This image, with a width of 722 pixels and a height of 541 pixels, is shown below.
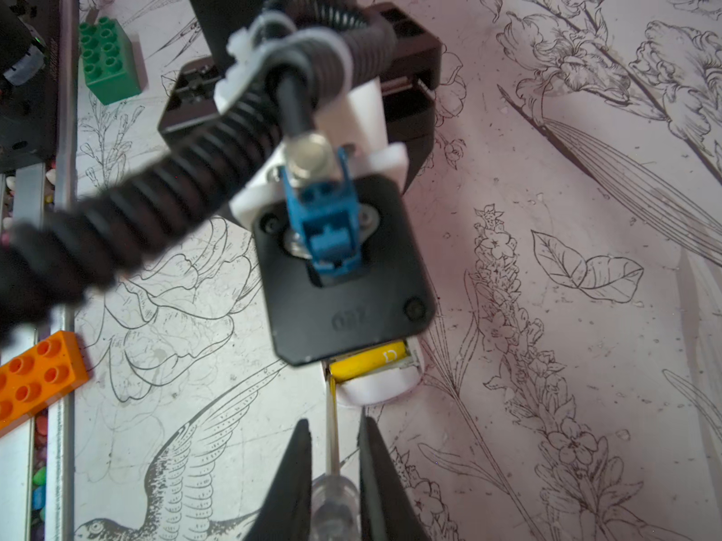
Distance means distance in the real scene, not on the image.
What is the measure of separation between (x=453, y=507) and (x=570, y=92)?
10.99 inches

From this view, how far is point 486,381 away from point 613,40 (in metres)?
0.28

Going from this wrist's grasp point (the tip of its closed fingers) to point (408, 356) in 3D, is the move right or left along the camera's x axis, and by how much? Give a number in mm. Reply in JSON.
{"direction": "right", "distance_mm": 34}

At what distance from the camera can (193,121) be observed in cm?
10.0

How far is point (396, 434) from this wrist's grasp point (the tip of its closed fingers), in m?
0.09

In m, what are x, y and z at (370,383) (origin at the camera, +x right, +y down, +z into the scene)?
(0.004, 0.055, 0.161)

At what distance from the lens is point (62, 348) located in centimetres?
16.2

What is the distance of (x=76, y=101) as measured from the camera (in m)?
0.23

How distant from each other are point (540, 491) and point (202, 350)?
19.4 cm

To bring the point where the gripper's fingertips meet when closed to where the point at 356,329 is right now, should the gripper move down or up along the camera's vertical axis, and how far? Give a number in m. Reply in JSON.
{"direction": "up", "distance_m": 0.038}

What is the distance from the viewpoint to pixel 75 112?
0.744ft

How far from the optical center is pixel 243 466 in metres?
0.16

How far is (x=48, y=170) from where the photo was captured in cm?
21.2

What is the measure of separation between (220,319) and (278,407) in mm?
61

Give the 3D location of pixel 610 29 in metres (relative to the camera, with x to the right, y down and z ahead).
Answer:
(0.206, -0.188, 0.270)

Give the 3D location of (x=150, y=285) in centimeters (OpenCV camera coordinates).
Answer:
(-13.7, 0.9, 18.7)

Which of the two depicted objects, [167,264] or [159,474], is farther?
[167,264]

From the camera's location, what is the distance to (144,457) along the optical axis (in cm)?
15.8

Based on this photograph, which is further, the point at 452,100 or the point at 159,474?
the point at 452,100

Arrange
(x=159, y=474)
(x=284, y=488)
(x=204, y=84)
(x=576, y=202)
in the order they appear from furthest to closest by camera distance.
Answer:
1. (x=576, y=202)
2. (x=159, y=474)
3. (x=204, y=84)
4. (x=284, y=488)

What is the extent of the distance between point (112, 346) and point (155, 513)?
91 mm

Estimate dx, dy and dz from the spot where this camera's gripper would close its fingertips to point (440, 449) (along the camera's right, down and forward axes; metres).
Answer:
(0.051, 0.040, 0.072)

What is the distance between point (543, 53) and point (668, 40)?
101mm

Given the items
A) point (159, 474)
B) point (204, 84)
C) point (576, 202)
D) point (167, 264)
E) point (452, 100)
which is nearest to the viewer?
point (204, 84)

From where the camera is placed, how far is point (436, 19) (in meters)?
0.27

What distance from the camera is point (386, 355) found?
0.536 ft

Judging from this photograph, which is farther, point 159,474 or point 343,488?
point 159,474
